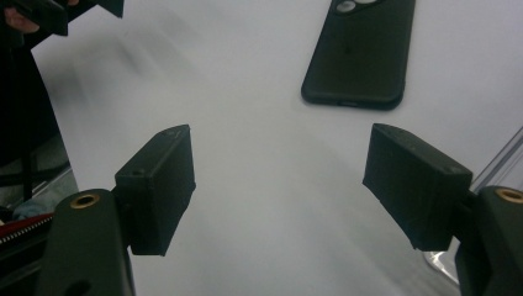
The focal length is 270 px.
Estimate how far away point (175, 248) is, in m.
0.191
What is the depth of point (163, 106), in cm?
27.6
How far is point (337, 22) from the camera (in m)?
0.251
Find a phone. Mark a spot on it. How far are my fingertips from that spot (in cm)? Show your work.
Where the fingertips would meet: pixel (282, 163), depth: about 11.2 cm
Phone: pixel (359, 56), depth: about 22.3 cm
Ahead = object depth - fingertip depth = 22.3 - 11.2 = 11.1 cm
Right of the fingertips: about 7.3 cm
Down from the fingertips: about -8.3 cm
Straight-line distance = sqrt(ahead^2 + right^2 + down^2) = sqrt(11.1^2 + 7.3^2 + (-8.3)^2) = 15.7 cm
